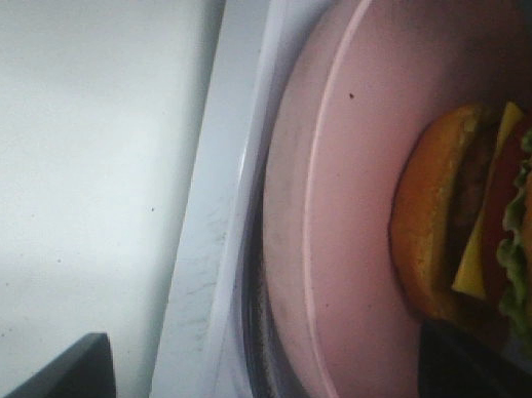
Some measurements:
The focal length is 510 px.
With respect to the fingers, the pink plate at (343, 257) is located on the right.
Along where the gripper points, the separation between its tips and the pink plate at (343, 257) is 3.7 in.
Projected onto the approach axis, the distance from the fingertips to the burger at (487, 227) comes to 3.2 in.
